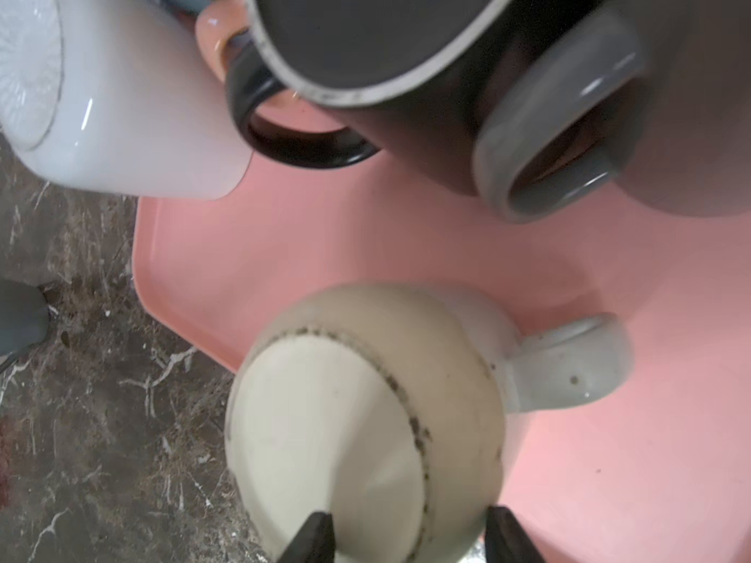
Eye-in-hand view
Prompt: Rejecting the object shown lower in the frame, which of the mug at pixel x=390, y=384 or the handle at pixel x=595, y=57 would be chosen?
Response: the handle

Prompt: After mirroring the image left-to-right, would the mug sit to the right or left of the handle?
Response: right

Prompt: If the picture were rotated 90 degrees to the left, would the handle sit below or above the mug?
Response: above

